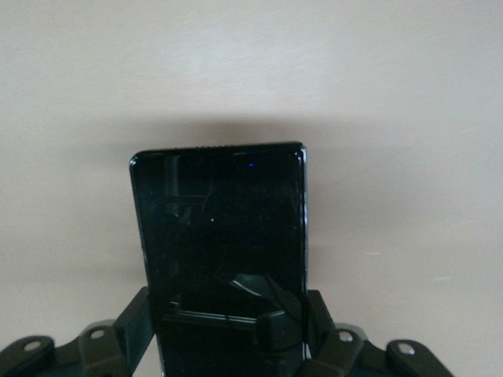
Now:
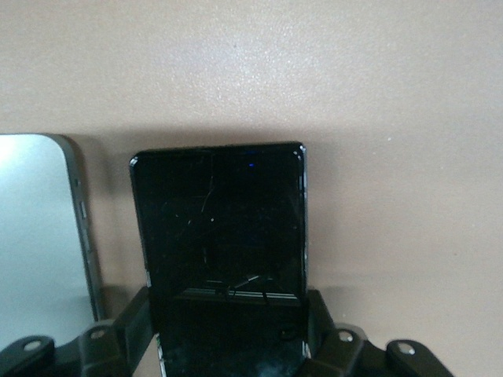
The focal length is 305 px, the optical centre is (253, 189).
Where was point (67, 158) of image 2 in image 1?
out of view
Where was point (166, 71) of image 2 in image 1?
out of view
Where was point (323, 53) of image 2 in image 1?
[78, 144]
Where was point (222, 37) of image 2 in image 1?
[10, 131]
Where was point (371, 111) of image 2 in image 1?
[115, 183]
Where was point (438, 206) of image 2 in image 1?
hidden
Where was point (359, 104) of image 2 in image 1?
[106, 178]
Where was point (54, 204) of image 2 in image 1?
out of view
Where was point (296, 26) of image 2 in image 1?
[58, 126]
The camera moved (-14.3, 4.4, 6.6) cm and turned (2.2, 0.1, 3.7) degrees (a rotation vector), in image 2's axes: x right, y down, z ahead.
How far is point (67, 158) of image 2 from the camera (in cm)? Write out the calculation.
Same point in image 1: out of view, so can't triangulate
Depth ≈ 12.7 cm
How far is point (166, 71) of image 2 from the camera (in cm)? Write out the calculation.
Same point in image 1: out of view, so can't triangulate
Depth ≈ 12.8 cm
